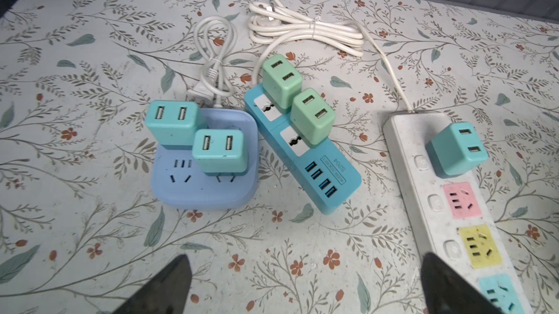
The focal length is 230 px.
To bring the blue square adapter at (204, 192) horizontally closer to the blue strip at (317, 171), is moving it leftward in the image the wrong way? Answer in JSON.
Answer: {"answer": "yes"}
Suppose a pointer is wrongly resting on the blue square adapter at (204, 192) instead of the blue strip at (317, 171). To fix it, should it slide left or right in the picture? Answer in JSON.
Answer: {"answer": "right"}
